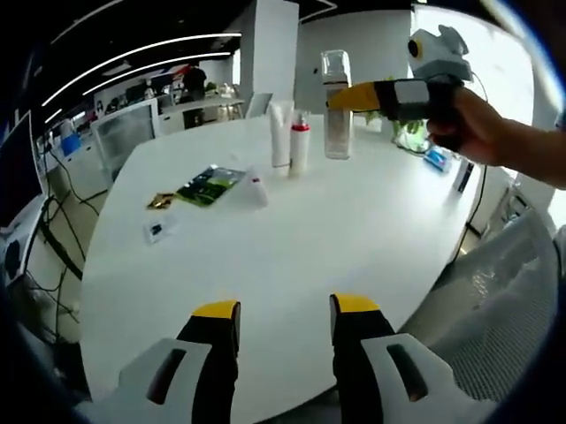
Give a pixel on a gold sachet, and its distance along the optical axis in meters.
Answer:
(160, 200), 0.368 meters

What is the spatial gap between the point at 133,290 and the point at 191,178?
321mm

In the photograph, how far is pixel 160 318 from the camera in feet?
0.580

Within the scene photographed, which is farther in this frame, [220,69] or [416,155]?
[220,69]

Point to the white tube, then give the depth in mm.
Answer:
(280, 133), 384 mm

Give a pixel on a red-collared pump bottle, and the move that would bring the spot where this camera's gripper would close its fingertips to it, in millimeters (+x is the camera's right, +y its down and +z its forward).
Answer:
(300, 146), offset (34, -203, 294)

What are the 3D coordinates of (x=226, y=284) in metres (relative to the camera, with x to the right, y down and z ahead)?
(-0.081, 0.099, 0.232)

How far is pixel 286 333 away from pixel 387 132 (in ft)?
3.596

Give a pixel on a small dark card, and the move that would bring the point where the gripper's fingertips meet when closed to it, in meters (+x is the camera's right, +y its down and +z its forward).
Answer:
(156,231), offset (-0.242, -0.013, 0.168)

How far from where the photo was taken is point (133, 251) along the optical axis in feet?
0.830

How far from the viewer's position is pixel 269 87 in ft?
7.715

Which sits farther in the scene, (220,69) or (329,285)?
(220,69)

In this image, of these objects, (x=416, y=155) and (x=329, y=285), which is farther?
(x=416, y=155)

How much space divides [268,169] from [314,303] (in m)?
0.366

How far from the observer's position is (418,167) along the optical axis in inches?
24.15

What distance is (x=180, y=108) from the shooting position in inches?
78.15

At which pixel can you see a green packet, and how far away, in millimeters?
[209, 185], 413 millimeters

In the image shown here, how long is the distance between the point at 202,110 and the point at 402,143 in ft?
11.803

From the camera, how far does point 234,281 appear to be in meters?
0.238

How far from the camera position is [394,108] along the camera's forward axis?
0.128 m

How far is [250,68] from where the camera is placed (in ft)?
6.824

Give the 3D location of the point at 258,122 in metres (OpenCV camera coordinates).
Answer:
(-0.152, -0.488, 0.934)
